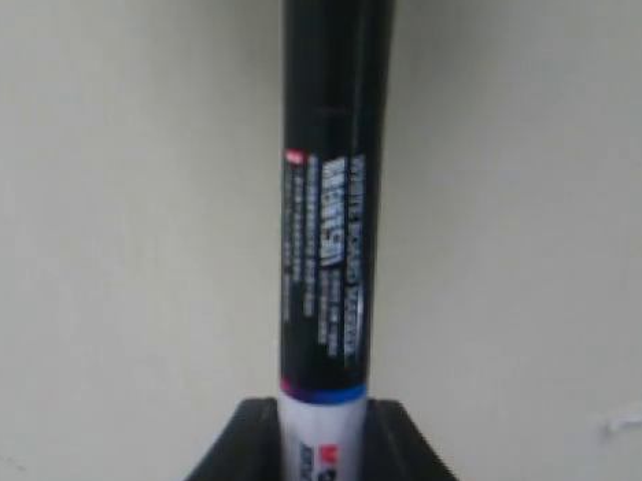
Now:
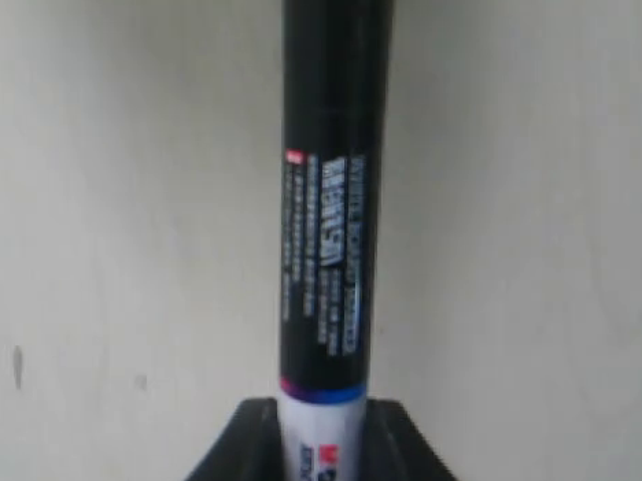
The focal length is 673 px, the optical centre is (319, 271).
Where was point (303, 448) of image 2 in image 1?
moved
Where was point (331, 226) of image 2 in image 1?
moved
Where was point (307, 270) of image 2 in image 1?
moved
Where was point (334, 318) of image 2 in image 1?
moved
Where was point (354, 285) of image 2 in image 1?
moved
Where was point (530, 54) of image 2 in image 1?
out of view
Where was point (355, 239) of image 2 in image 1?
moved
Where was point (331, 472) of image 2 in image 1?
moved
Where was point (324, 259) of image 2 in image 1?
moved
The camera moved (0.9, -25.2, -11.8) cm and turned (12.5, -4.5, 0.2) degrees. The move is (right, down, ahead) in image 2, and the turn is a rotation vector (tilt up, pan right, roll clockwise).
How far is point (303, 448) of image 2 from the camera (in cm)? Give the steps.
In image 1: it moved, so can't triangulate
Depth by eye ~ 10.3 cm
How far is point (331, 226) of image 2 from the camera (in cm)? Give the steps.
In image 1: it moved, so can't triangulate
Depth by eye ~ 9.1 cm
